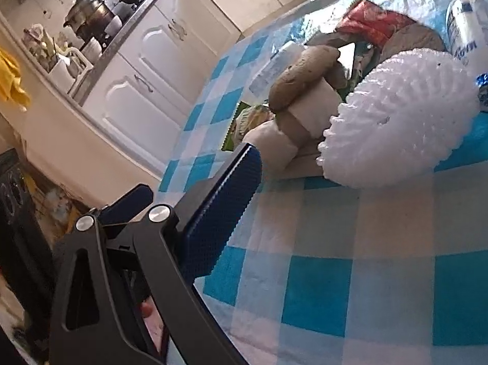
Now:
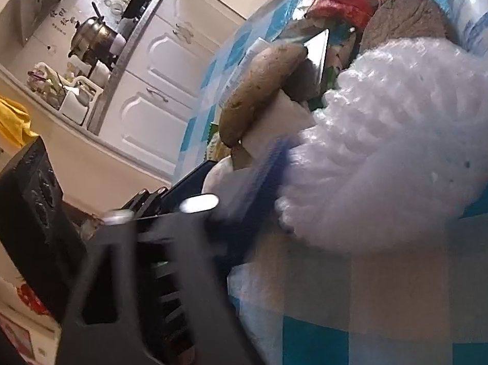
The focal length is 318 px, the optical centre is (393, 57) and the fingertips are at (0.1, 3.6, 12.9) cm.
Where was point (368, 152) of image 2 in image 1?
[388, 113]
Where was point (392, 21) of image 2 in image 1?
[406, 42]
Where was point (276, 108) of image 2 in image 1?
[319, 88]
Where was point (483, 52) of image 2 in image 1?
[465, 63]
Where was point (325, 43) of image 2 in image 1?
[353, 52]
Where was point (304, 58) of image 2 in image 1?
[336, 59]
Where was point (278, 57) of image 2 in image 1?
[324, 53]
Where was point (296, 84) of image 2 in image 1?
[330, 76]
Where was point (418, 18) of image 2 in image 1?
[425, 42]
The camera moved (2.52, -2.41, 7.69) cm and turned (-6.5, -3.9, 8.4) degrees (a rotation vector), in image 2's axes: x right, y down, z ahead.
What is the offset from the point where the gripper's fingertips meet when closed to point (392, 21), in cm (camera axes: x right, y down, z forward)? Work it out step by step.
Same point in image 1: (406, 42)
Lens distortion: small
Without the rotation = (406, 42) rotated by (6.5, 3.9, -8.4) degrees = (423, 2)
Shift in x = 423 - 392 = 31 px
Pixels from centre = 423 - 393 = 30 px
Depth = (focal length × move right - pixels from centre × move ahead) / shift = (318 × 2.52 - 30 × 7.69) / 31 = (801.36 - 230.7) / 31 = 570.66 / 31 = 18.4 cm
Right of the camera = (x - centre x) × depth / focal length = (392 - 393) × 18.4 / 318 = -0.1 cm
Down from the camera = (y - centre y) × depth / focal length = (21 - 57) × 18.4 / 318 = -2.1 cm
Offset = (right, down, depth) - fingertips = (-0.1, -2.1, 18.4) - (0.1, 3.6, 12.9) = (-0.2, -5.7, 5.5) cm
Between the fingers? no
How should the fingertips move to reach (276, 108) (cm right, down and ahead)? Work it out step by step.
Same point in image 1: (319, 88)
Lens distortion: too large to triangulate
Depth by eye ≈ 16.0 cm
Right of the camera ≈ -6.3 cm
Down from the camera ≈ 2.8 cm
Offset = (right, down, depth) - fingertips = (-6.3, 2.8, 16.0) - (0.1, 3.6, 12.9) = (-6.4, -0.8, 3.1) cm
Between the fingers? no
